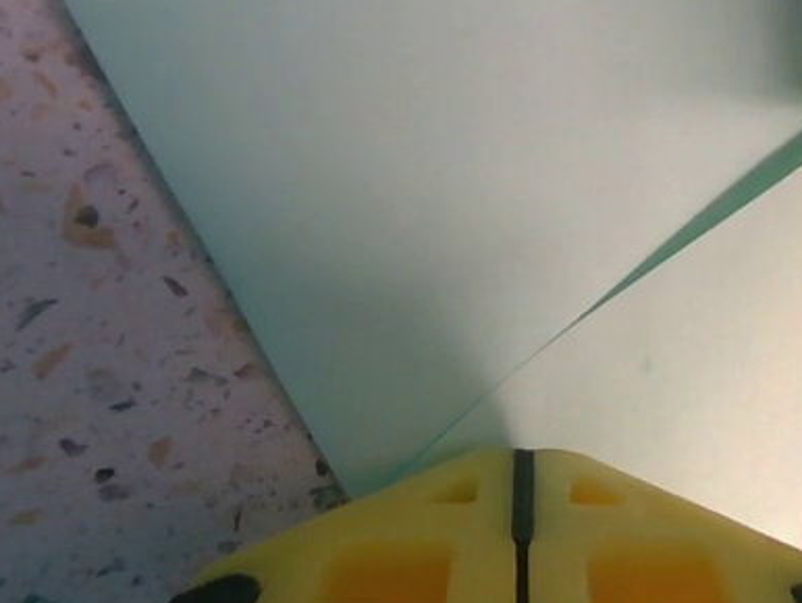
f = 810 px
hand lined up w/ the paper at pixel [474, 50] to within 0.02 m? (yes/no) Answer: no
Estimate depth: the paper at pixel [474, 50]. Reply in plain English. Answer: It's roughly 0.090 m from the lens.
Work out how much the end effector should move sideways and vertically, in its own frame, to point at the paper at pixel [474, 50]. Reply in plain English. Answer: It's 0.006 m to the left and 0.046 m up.
